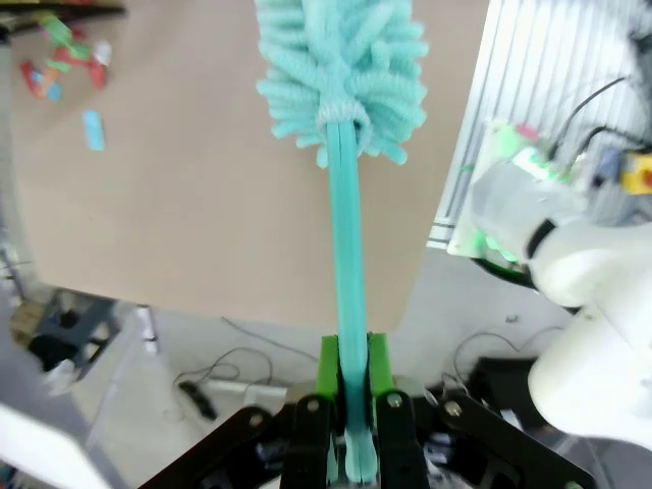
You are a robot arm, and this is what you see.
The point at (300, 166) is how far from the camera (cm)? about 41.0 centimeters
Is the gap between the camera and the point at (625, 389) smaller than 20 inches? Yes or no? yes
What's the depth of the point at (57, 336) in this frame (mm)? about 1254 millimeters
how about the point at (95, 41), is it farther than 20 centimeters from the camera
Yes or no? yes
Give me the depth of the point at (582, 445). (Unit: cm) about 236.8 centimeters
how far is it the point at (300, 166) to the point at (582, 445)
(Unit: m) about 3.467 meters
